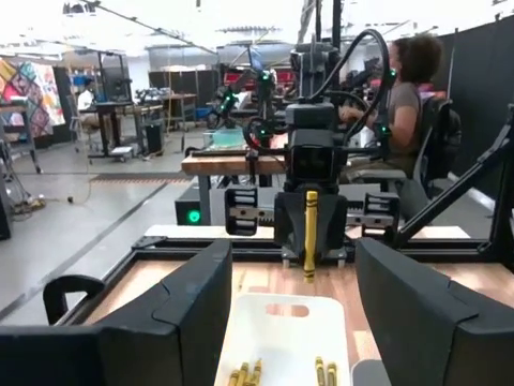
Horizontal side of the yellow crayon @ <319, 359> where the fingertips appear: left
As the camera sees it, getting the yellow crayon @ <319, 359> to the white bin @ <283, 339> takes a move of 4.6cm left, 2.0cm up and 1.5cm forward.
